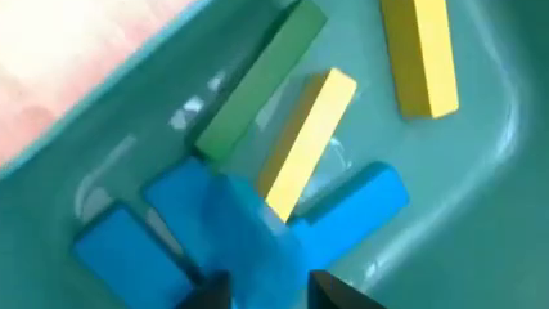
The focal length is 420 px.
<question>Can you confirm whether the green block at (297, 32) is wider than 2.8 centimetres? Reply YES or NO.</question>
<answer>NO</answer>
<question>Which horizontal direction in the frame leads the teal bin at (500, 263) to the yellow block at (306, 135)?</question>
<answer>Left</answer>
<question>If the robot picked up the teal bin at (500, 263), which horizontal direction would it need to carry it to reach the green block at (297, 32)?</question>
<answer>Left</answer>
